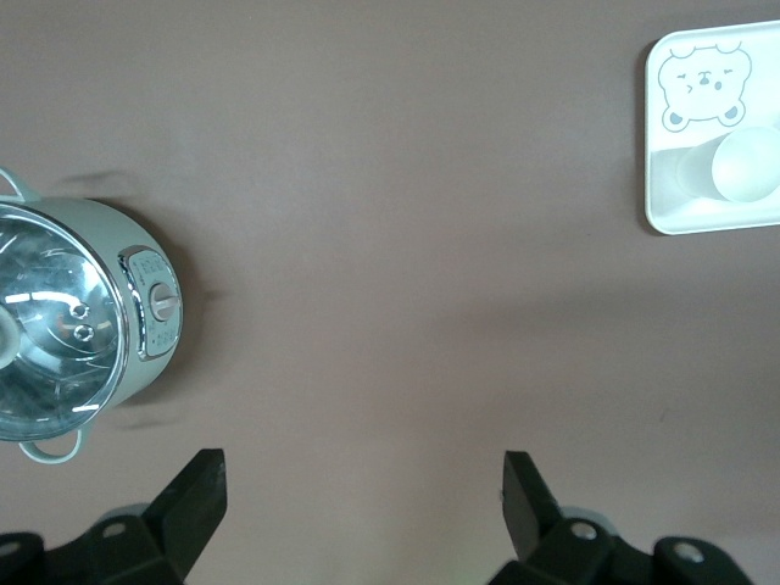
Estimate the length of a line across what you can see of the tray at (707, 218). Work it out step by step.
Physical size ≈ 22.2 cm
Edges: (712, 28), (712, 230)
Size in the image = 230 - 28 = 202 px
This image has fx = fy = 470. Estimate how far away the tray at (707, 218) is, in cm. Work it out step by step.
Depth = focal length × physical size / size in the image = 470 × 22.2 / 202 = 51.7 cm
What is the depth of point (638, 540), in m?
0.637
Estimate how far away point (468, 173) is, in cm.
55.3
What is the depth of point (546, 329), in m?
0.585
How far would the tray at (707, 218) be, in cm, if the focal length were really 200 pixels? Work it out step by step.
Depth = focal length × physical size / size in the image = 200 × 22.2 / 202 = 22.0 cm
